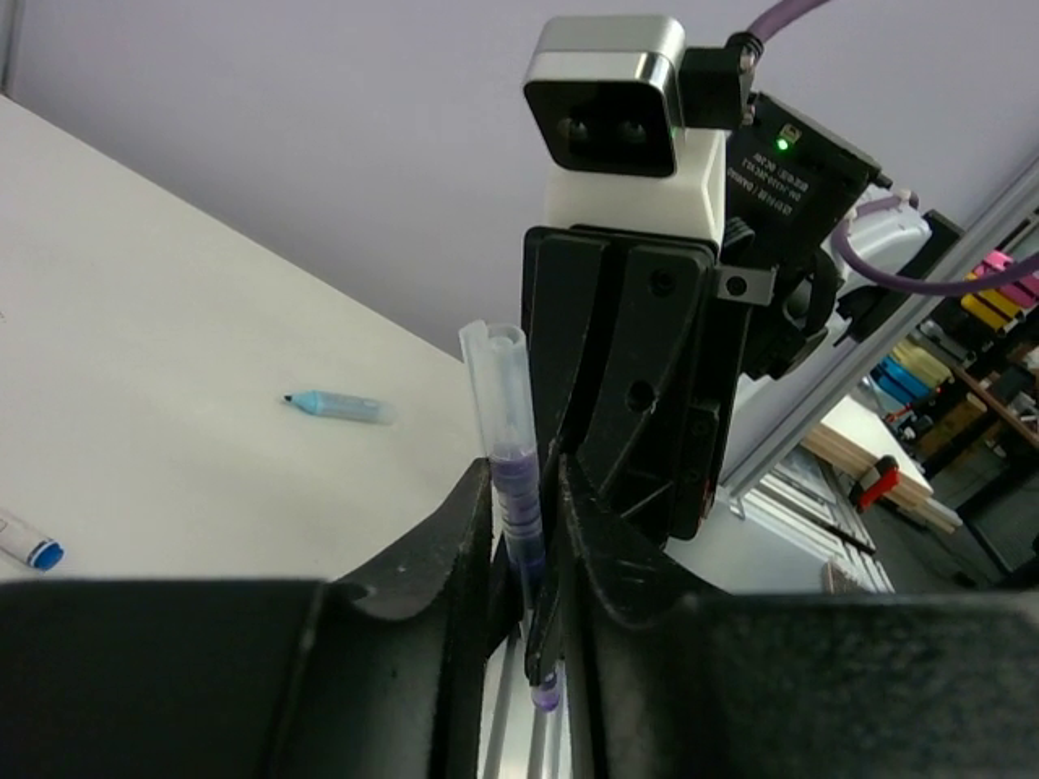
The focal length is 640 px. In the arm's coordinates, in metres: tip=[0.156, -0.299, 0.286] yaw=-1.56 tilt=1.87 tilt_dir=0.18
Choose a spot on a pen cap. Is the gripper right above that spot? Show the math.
Pen cap: pixel (492, 348)
Going straight down, the gripper lands at: (521, 471)
Gap right in the image: about -0.022 m
Gap up in the image: about -0.010 m, after correcting for the viewing angle (in raw pixels, the point is above the landing spot)
Image right, in the arm's axes = (cos(yaw), sin(yaw)) = (cos(-1.56), sin(-1.56)) = (0.011, -1.000)
Image up, in the arm's axes = (-sin(yaw), cos(yaw)) = (1.000, 0.011)
Move = gap right * image right + gap up * image up = -0.022 * (0.011, -1.000) + (-0.010) * (1.000, 0.011) = (-0.010, 0.022) m
Goal = tip + move = (0.156, -0.299) + (-0.010, 0.022) = (0.146, -0.277) m
Length of the move = sqrt((-0.010)^2 + 0.022^2) = 0.024 m
Lined up (within 0.02 m)? 0.024 >= 0.02, so no
